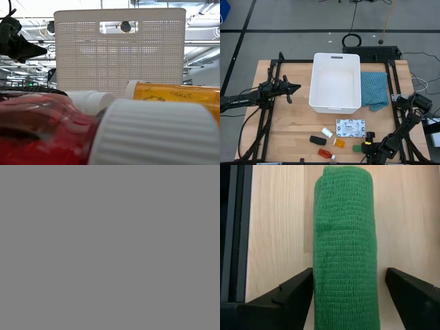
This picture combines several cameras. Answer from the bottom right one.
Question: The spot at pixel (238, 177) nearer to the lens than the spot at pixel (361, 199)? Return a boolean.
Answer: False

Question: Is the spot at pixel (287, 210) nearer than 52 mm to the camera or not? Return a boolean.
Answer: False

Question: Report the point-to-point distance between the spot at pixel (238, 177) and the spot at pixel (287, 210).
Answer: The distance from the spot at pixel (238, 177) to the spot at pixel (287, 210) is 44 mm.

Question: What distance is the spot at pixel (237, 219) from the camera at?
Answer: The distance from the camera to the spot at pixel (237, 219) is 107 mm.

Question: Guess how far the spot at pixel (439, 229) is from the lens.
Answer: In camera coordinates, the spot at pixel (439, 229) has a depth of 97 mm.

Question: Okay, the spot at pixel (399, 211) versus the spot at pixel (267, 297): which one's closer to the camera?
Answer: Between the spot at pixel (399, 211) and the spot at pixel (267, 297), the one closer to the camera is the spot at pixel (267, 297).

